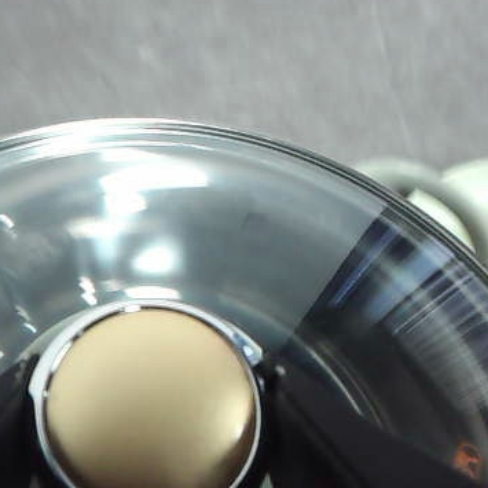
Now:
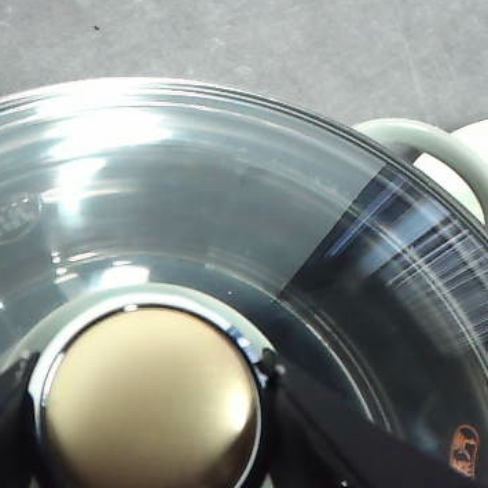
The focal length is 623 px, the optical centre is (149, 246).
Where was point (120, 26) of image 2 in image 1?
[128, 80]
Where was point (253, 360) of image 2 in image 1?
moved
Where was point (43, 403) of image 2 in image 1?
moved
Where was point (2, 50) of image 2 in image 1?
[17, 101]
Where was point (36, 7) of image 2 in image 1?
[49, 63]
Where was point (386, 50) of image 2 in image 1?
[376, 102]
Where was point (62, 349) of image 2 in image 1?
moved
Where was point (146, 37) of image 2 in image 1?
[152, 90]
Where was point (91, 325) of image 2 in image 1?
moved
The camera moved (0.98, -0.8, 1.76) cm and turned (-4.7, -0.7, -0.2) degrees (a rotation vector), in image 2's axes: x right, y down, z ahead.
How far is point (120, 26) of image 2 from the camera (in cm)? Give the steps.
Match in image 1: (128, 80)
Lens distortion: small
With the camera's turn undone = (128, 80) rotated by (4.7, 0.7, 0.2) degrees = (136, 24)
Disparity in x = 136 - 120 = 16 px
Pixels from centre = 136 - 149 = -13 px
Depth = (focal length * move right - pixels from centre * move ahead) / disparity = (623 * 0.98 - (-13) * 1.76) / 16 = (610.54 - (-22.88)) / 16 = 633.42 / 16 = 39.6 cm
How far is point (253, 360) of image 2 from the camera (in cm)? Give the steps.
Match in image 1: it moved, so can't triangulate
Depth: about 11.1 cm
